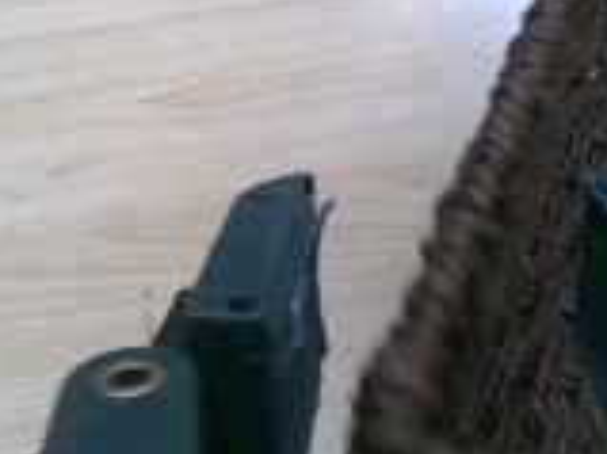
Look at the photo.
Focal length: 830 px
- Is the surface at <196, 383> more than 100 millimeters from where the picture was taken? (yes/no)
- No.
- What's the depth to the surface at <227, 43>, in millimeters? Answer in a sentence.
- The range from the camera to the surface at <227, 43> is 319 millimeters.
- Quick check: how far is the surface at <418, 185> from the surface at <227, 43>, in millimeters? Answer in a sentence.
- The direct distance between the surface at <418, 185> and the surface at <227, 43> works out to 99 millimeters.
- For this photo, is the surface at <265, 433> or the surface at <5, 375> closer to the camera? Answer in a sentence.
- Of the two, the surface at <265, 433> and the surface at <5, 375>, the one nearest the camera is the surface at <265, 433>.
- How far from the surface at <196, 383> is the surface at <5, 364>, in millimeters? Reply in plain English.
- Straight-line distance, the surface at <5, 364> to the surface at <196, 383>: 179 millimeters.
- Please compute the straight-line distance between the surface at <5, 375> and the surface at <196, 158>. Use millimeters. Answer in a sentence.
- The straight-line distance between the surface at <5, 375> and the surface at <196, 158> is 92 millimeters.
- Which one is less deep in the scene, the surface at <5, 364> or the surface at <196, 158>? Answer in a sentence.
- From the camera's viewpoint, the closer of the surface at <5, 364> and the surface at <196, 158> is the surface at <5, 364>.
